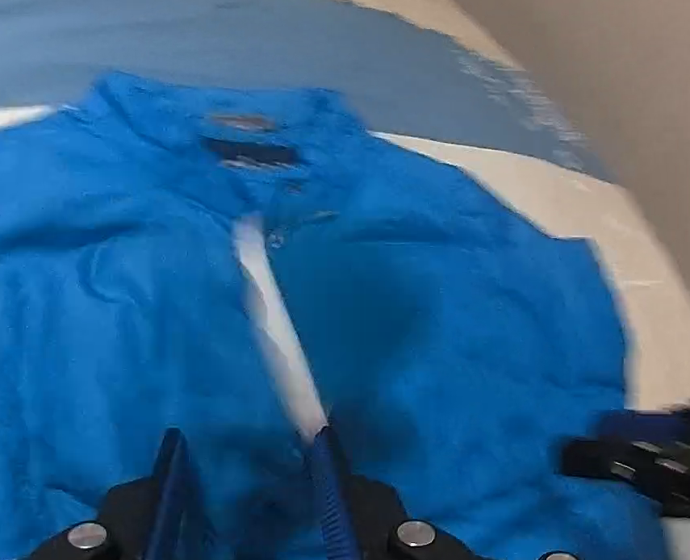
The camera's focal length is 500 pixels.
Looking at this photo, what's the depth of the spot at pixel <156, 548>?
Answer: Somewhere near 7.0cm.
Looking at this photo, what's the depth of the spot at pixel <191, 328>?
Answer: Somewhere near 18.4cm.
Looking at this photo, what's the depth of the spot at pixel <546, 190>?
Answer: Somewhere near 50.8cm.
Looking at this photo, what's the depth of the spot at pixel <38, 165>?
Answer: Somewhere near 20.7cm.
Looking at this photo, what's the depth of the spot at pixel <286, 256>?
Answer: Somewhere near 25.2cm.
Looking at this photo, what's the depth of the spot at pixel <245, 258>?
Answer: Somewhere near 23.8cm.
